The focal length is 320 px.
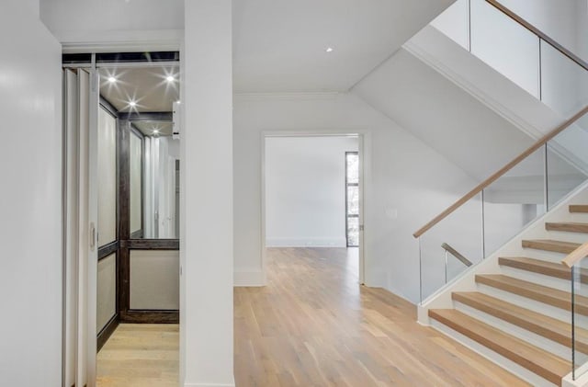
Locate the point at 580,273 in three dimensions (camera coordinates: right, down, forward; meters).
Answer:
(1.93, 0.54, 2.18)

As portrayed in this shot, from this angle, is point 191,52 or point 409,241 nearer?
point 191,52

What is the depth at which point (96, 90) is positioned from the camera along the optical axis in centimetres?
210

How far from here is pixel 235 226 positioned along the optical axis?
4676 mm

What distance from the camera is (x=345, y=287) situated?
466 centimetres

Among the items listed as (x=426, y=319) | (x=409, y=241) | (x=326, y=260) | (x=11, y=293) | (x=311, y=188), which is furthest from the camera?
(x=311, y=188)

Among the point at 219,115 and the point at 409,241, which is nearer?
the point at 219,115

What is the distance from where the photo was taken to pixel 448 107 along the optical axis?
151 inches

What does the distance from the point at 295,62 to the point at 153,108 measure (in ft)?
5.29

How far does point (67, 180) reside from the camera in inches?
79.7

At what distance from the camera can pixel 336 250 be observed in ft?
25.8

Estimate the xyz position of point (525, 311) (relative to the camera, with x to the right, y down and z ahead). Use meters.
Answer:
(2.01, 1.02, 2.81)

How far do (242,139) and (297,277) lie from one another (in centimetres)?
236

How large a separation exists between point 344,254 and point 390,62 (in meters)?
4.69

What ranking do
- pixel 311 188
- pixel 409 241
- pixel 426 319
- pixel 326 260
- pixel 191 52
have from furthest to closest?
1. pixel 311 188
2. pixel 326 260
3. pixel 409 241
4. pixel 426 319
5. pixel 191 52

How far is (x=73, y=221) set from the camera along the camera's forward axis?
2.07 metres

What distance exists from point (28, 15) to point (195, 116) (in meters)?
0.84

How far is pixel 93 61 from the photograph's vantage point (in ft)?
6.84

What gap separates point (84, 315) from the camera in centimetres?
211

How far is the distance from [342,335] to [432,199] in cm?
267

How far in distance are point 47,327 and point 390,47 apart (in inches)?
140

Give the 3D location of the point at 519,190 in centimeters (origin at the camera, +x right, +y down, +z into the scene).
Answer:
(254, -3, 363)
